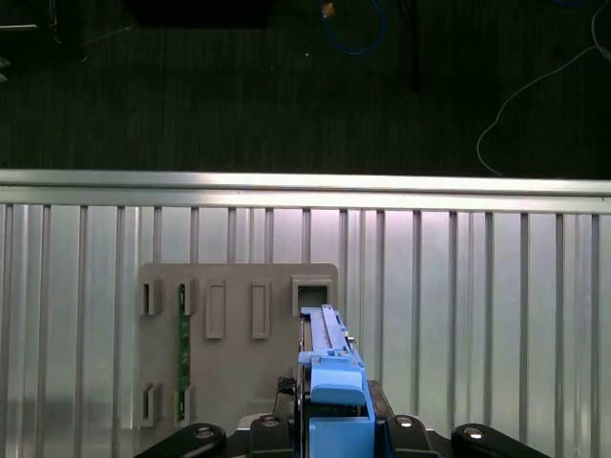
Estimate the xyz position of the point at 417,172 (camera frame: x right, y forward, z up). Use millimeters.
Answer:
(366, 1238, 202)

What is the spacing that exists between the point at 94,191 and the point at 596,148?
4.898 feet

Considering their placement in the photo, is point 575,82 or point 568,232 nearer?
point 568,232

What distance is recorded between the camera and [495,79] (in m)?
1.247

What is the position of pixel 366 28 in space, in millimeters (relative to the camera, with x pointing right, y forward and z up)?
(198, 1241, 682)

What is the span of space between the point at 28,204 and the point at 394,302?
0.404 metres

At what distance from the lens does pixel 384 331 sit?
1.329 feet

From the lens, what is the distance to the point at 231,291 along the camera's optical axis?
1.281 feet

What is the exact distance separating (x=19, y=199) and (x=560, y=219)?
586 mm

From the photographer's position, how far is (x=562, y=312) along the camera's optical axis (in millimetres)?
410

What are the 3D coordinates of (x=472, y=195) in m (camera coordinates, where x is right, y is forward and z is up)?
(0.180, 0.409, 0.042)

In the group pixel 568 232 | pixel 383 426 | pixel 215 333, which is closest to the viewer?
pixel 383 426

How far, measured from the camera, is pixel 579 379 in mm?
409

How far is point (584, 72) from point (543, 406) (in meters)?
1.315

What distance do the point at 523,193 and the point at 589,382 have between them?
22.0cm

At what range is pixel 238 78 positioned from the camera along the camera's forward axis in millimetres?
1228

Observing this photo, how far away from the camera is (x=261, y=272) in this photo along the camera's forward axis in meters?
0.392

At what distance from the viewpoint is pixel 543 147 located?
1248 mm

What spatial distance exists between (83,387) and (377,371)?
313 millimetres

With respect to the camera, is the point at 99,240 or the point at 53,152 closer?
the point at 99,240

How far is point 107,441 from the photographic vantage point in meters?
0.396

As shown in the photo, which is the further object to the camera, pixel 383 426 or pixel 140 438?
pixel 140 438

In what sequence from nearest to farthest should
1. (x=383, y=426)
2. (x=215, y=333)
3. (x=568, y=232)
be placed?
(x=383, y=426), (x=215, y=333), (x=568, y=232)
